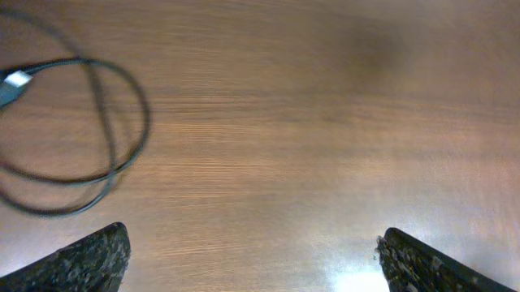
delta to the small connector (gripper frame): 29 centimetres to the left, then 0 centimetres up, then 24 centimetres forward
